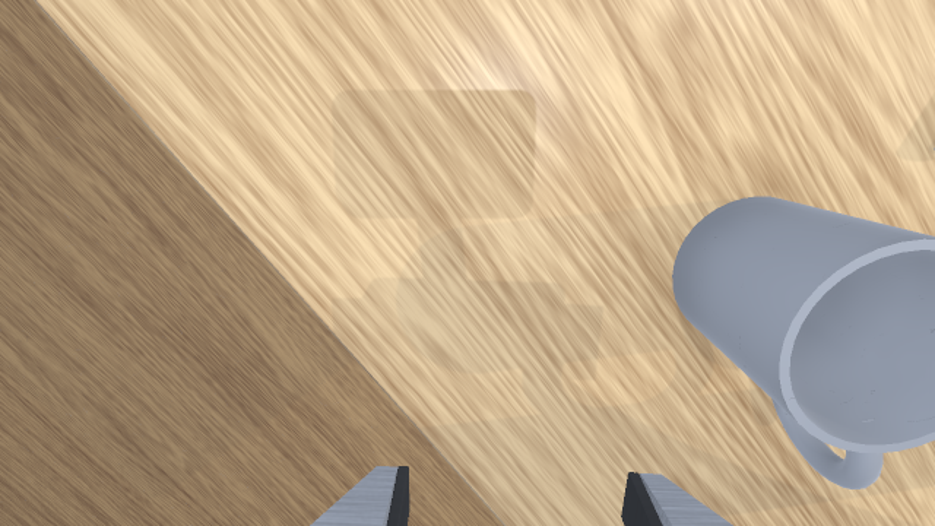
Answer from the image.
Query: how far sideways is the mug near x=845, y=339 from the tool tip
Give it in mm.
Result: 142 mm to the right
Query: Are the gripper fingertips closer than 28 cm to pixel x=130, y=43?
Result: yep
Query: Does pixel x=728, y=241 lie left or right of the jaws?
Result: right
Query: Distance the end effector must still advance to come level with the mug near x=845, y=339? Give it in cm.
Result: 10.6 cm
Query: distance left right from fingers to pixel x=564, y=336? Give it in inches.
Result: 1.4 in to the right
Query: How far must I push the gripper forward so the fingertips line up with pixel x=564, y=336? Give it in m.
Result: 0.137 m
